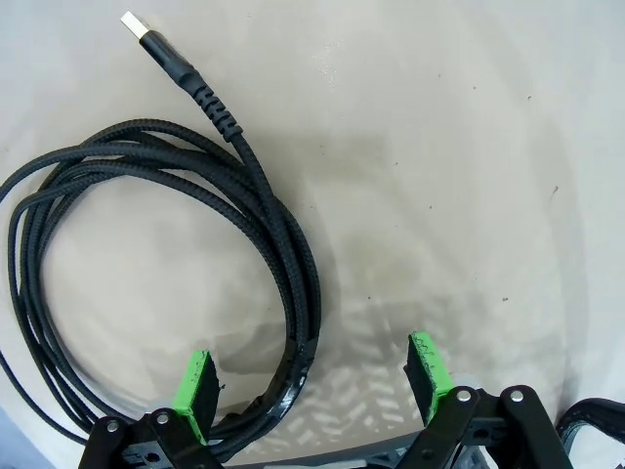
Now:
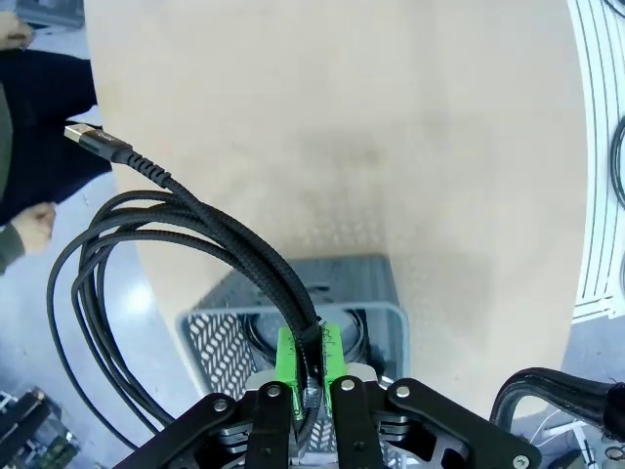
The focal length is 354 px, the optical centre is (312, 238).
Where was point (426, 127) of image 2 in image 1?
[560, 168]
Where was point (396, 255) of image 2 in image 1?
hidden
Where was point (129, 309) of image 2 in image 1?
hidden
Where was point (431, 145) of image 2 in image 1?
[566, 207]
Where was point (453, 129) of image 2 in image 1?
[600, 166]
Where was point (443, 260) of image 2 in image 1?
[551, 394]
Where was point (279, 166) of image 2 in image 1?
[216, 314]
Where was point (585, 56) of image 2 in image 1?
out of view
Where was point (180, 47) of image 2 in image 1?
out of view
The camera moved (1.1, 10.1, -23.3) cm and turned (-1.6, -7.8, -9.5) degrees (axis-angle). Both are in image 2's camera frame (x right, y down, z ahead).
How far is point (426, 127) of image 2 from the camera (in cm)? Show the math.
Match in image 1: (560, 168)
Lens distortion: too large to triangulate
Estimated depth: about 34.2 cm
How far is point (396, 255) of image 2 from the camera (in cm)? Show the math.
Match in image 1: hidden, so can't triangulate
Estimated depth: about 40.1 cm
